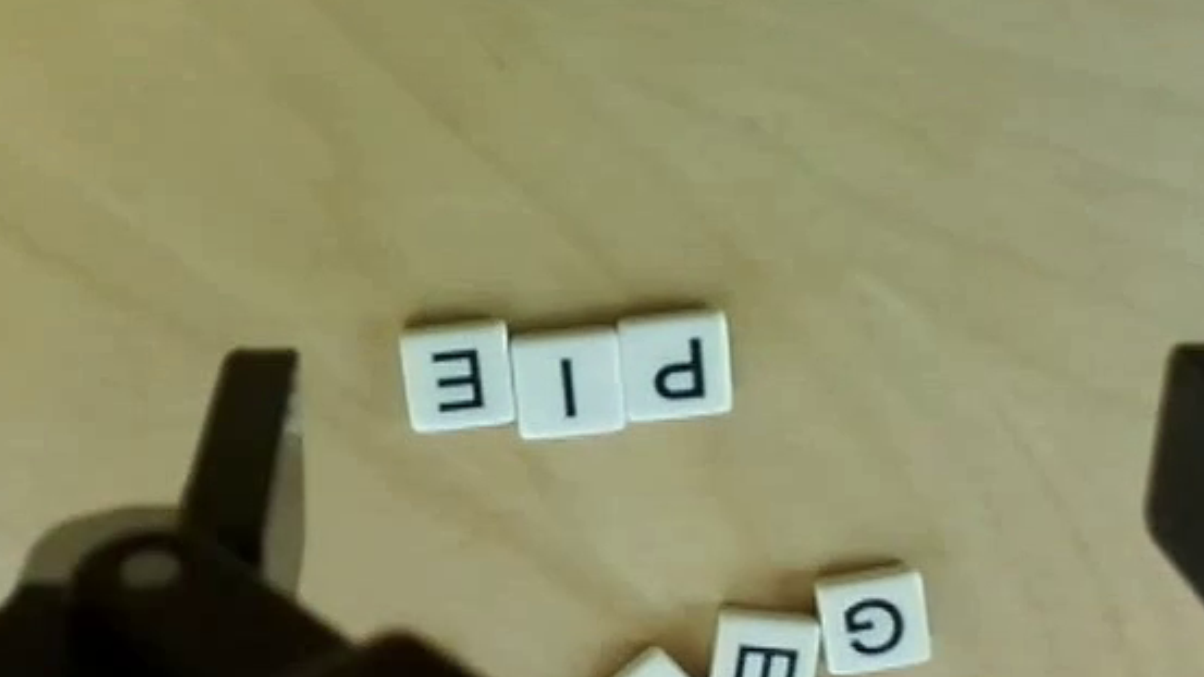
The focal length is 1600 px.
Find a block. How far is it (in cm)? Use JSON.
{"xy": [673, 345], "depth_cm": 27.5}
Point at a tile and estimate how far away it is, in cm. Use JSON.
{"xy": [567, 362], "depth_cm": 27.6}
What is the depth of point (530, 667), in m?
0.298
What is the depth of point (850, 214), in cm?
27.1
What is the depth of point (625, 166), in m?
0.270
